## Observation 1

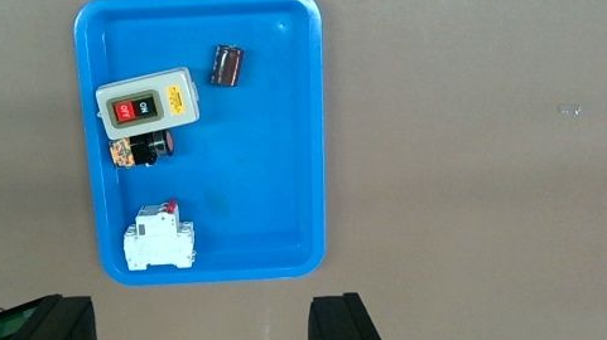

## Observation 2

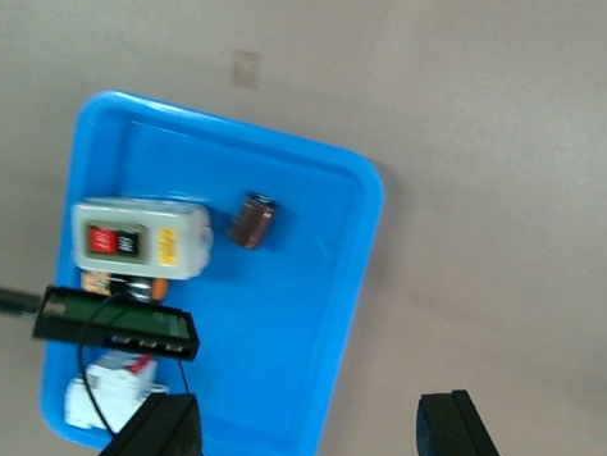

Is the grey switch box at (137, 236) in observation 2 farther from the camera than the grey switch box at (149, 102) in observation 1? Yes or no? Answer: No.
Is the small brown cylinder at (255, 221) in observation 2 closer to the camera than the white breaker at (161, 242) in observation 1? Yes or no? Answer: Yes.
